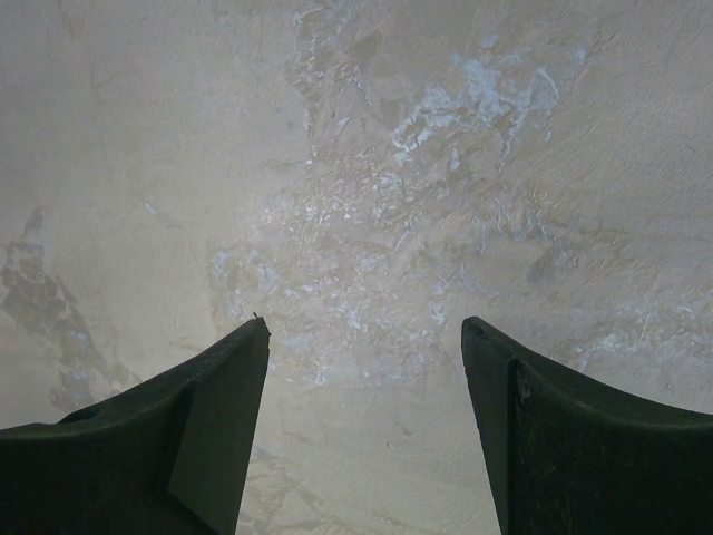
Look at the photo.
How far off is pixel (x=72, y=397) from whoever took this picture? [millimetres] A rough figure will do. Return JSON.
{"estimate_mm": 354}
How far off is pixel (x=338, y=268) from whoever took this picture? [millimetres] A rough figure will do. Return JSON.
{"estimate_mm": 221}
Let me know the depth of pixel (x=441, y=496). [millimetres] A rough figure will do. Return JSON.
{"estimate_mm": 235}
